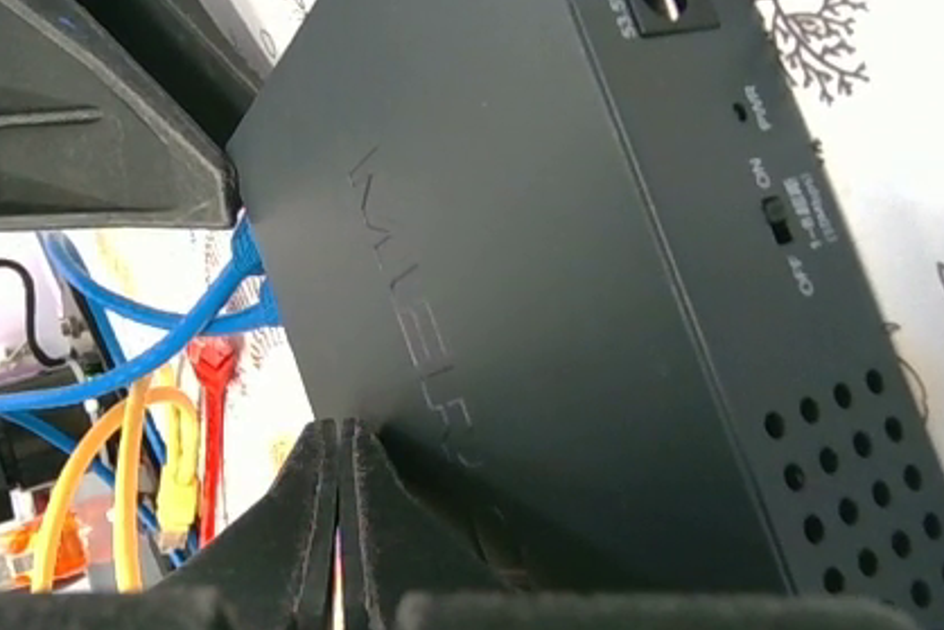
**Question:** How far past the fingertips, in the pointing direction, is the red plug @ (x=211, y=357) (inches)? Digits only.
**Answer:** 4.0

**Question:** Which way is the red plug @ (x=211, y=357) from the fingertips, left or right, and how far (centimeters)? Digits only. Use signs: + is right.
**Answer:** -4.6

